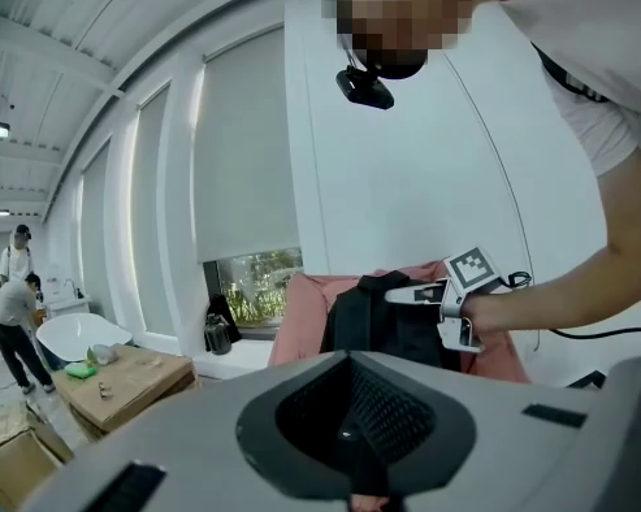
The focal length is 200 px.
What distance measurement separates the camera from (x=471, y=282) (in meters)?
0.235

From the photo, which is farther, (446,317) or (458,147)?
(458,147)

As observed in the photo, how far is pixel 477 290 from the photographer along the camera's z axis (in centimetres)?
23.8

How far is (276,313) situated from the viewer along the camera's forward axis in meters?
1.305

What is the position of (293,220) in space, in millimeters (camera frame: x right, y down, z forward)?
(-139, -180, 986)

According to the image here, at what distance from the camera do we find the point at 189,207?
113.7 centimetres

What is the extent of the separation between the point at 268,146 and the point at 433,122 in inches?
32.48

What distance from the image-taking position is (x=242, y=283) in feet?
4.429

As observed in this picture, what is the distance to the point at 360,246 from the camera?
72.7cm

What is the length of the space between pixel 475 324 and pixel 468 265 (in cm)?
9.4

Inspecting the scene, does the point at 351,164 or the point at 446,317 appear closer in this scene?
the point at 446,317

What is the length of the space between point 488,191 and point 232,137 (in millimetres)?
1357

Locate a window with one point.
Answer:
[250,276]

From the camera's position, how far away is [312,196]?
731mm

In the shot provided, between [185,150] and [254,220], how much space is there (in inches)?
28.63

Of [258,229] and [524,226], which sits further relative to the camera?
[258,229]

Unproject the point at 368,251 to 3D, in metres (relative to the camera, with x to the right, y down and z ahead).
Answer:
(0.180, -0.017, 0.721)

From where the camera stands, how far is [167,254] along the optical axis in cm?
99.1
